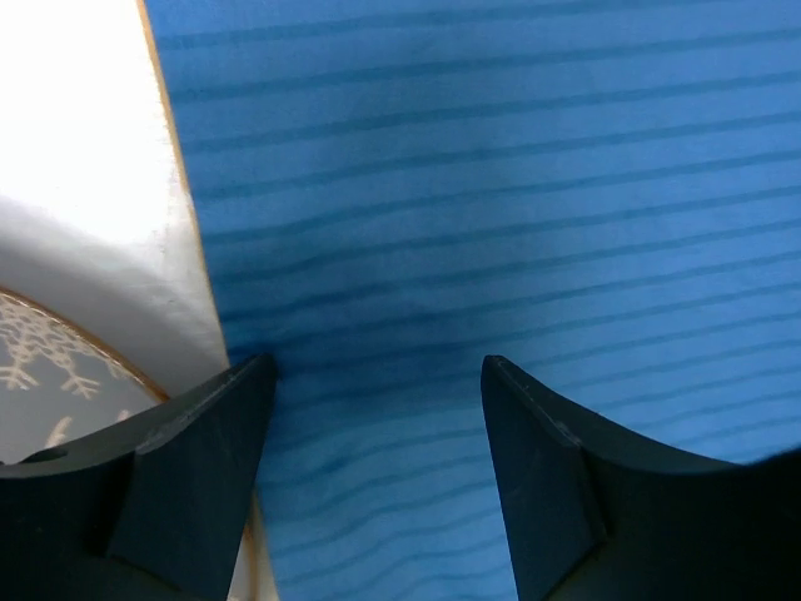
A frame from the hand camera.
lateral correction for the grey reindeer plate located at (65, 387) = left
